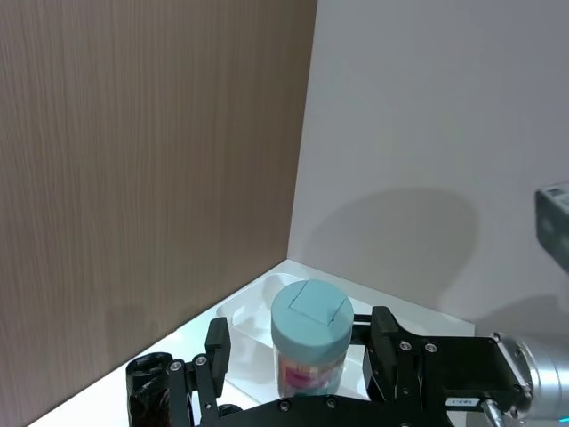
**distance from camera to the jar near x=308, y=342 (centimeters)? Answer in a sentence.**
The camera sees the jar near x=308, y=342 at a depth of 16.2 cm.

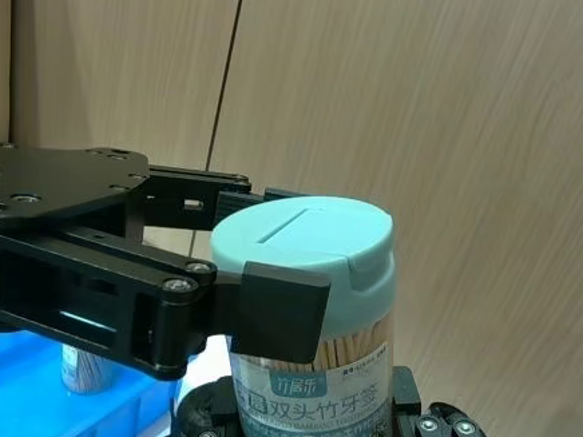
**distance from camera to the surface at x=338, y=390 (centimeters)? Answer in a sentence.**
The camera sees the surface at x=338, y=390 at a depth of 12.3 cm.

